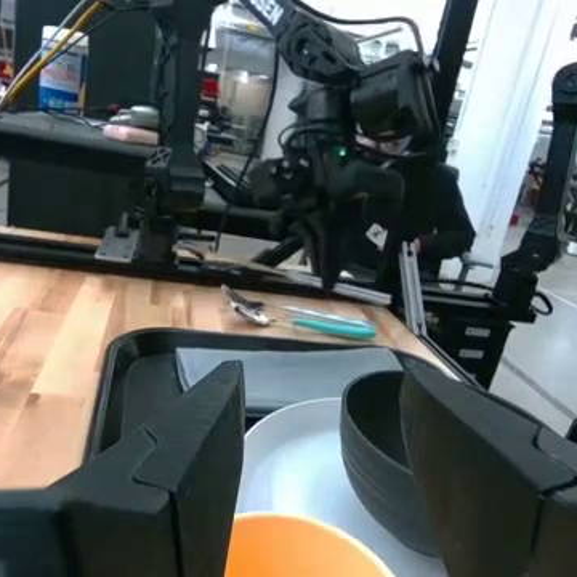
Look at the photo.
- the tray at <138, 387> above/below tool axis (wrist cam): down 7.3 inches
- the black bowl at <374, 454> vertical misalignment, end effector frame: down 5.0 inches
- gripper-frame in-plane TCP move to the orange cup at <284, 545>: left 0.3 inches; down 4.9 inches
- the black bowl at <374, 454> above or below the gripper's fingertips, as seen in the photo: below
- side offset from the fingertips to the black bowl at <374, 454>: right 1.7 inches
